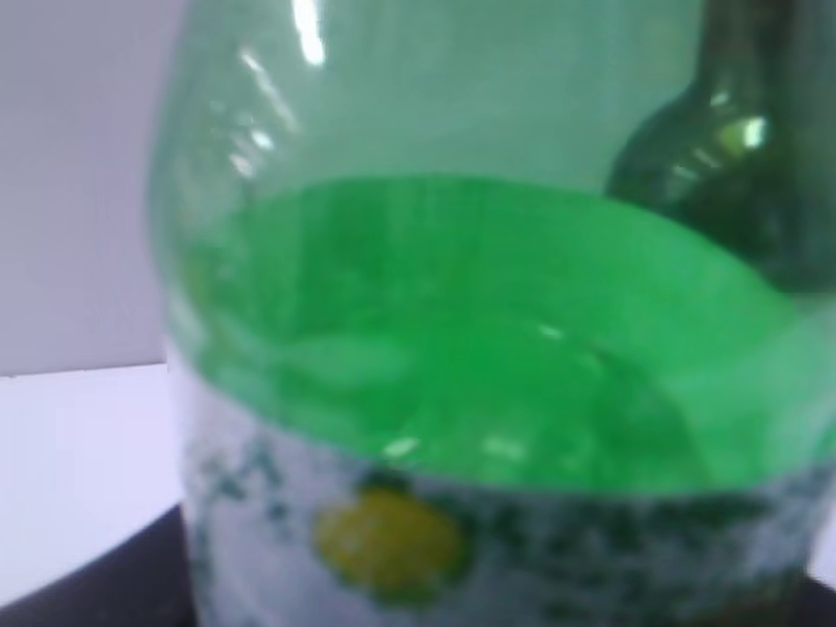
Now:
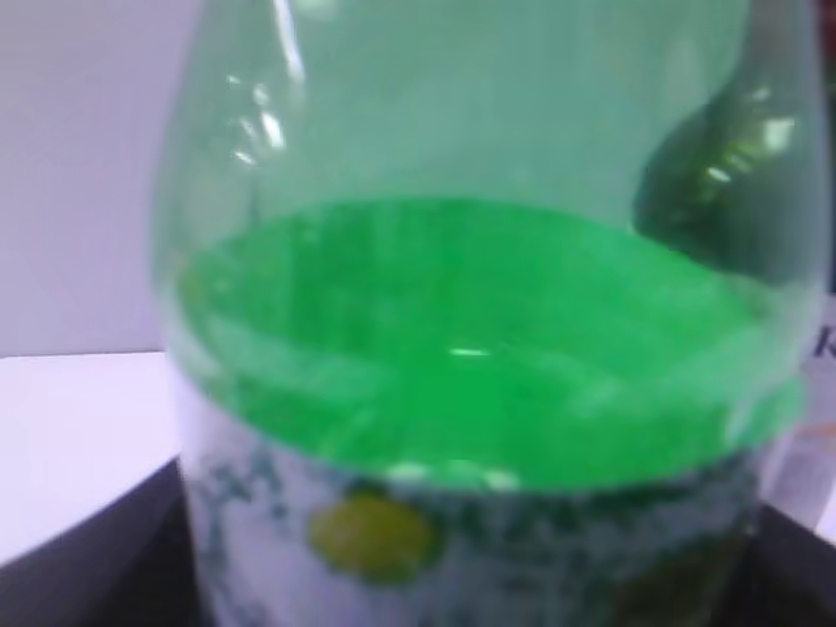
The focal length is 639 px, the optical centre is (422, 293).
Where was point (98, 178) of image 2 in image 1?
[98, 210]
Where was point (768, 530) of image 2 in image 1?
on the gripper
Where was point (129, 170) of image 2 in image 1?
[127, 200]
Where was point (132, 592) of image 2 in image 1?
on the gripper
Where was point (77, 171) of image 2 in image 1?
[77, 205]
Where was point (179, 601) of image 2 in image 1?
on the gripper
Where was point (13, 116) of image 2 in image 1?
[11, 156]
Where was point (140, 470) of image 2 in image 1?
[145, 499]
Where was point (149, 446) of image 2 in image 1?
[154, 473]
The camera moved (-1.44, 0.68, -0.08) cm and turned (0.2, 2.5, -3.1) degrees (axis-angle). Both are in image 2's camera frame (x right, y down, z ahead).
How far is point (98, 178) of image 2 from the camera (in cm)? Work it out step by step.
Match in image 1: (98, 210)
Lens distortion: small
With the camera's turn undone = (98, 210) rotated by (-0.2, -2.5, 3.1) degrees = (67, 192)
Shift in x = 67 - 98 = -31 px
Pixels from centre = 67 - 422 = -355 px
Depth = (focal length × move right - pixels from centre × move ahead) / shift = (639 × (-1.44) - (-355) × (-0.08)) / (-31) = (-920.16 - 28.4) / (-31) = -948.56 / (-31) = 30.6 cm
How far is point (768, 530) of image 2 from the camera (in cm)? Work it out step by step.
Match in image 1: it moves with the camera, so can't triangulate
Depth ≈ 8.2 cm
